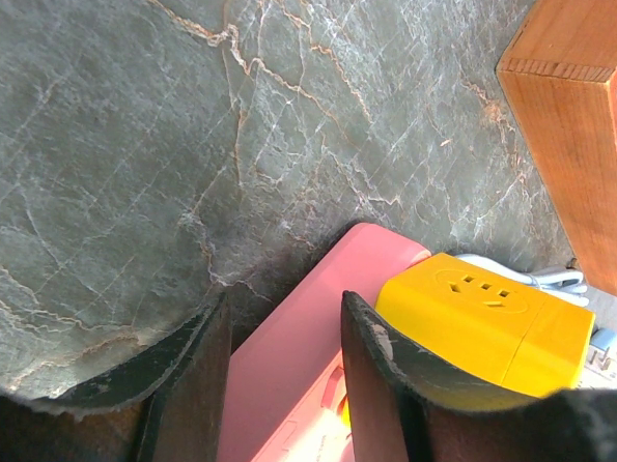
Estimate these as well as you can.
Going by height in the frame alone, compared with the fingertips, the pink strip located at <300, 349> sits lower.
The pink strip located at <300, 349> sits 16 mm from the gripper's fingertips.
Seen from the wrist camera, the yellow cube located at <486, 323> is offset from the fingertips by 62 mm to the right.
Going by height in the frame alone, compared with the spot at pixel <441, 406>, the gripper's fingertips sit higher.
